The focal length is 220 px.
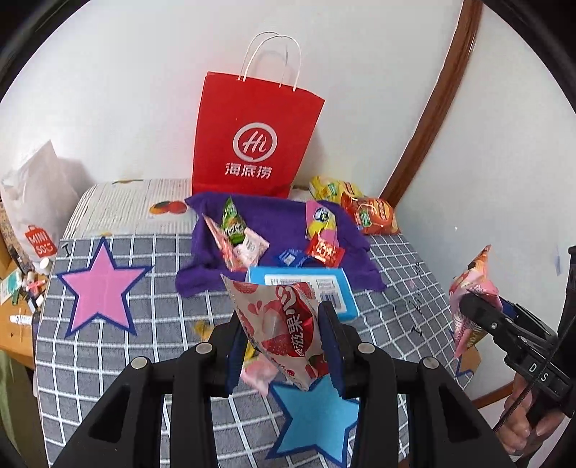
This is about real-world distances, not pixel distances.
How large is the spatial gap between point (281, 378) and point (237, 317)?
0.22 metres

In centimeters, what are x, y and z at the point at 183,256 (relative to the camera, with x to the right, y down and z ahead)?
(-17.1, 1.1, 34.6)

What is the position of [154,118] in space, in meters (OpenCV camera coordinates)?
(-0.286, -0.291, 0.362)

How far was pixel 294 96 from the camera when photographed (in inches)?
12.92

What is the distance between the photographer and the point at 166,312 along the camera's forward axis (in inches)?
10.82

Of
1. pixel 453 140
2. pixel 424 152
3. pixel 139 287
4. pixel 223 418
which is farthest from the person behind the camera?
pixel 424 152

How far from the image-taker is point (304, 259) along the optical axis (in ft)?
1.29

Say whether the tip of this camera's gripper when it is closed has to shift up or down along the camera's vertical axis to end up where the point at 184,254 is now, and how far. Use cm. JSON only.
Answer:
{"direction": "up", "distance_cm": 2.8}

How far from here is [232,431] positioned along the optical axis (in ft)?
0.63

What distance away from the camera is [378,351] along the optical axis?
0.242 ft

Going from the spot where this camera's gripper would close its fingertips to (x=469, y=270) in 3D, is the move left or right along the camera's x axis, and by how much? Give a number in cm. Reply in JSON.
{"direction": "right", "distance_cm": 16.2}

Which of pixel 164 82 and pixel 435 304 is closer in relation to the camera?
pixel 164 82

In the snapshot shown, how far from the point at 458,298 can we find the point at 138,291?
0.39m

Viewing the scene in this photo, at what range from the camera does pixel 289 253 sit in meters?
0.40

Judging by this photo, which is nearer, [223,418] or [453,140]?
[223,418]

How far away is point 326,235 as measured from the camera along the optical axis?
438mm

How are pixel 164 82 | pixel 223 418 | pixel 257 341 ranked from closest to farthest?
1. pixel 257 341
2. pixel 223 418
3. pixel 164 82

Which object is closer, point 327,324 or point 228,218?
point 327,324

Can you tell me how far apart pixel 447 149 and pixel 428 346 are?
2.057 feet

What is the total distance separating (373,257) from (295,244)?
0.659 ft

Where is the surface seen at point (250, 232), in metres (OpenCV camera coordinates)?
(-0.061, -0.033, 0.397)

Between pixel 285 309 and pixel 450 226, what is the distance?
2.411 ft

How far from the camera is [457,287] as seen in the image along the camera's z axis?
0.14 m

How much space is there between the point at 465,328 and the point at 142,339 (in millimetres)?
360

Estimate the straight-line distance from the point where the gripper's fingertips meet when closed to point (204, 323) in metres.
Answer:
0.20

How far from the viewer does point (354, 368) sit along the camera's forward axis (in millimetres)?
71

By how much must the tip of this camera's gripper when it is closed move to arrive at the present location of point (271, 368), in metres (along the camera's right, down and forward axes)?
(-0.015, 0.114, 0.119)
